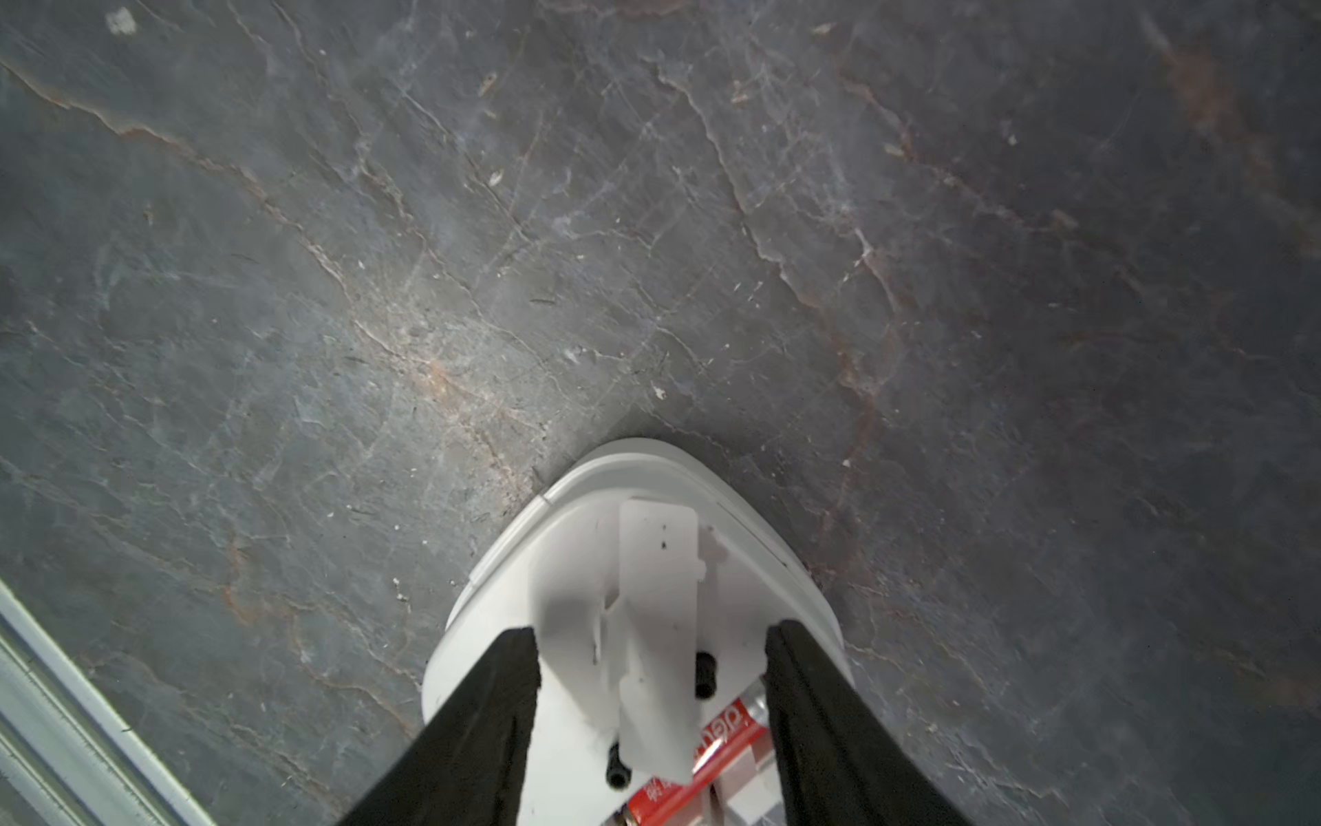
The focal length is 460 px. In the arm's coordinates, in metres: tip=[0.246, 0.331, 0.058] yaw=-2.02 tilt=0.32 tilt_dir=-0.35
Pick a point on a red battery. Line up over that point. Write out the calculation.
Red battery: pixel (704, 758)
Spot straight below the gripper: (654, 638)
Offset right in the picture ~ 0.012 m
Offset up in the picture ~ -0.034 m
Picture right, in the arm's axes = (cos(yaw), sin(yaw)) = (cos(-2.02), sin(-2.02)) = (-0.434, -0.901)
Picture up, in the arm's axes = (-sin(yaw), cos(yaw)) = (0.901, -0.434)
Move = offset right * picture right + offset up * picture up = 0.012 * (-0.434, -0.901) + (-0.034) * (0.901, -0.434) = (-0.036, 0.004) m
Goal = tip + move = (0.246, 0.331) + (-0.036, 0.004) = (0.210, 0.335) m
Length of the move = sqrt((-0.036)**2 + 0.004**2) = 0.036 m
Lined up already (within 0.02 m)? 0.036 >= 0.02, so no
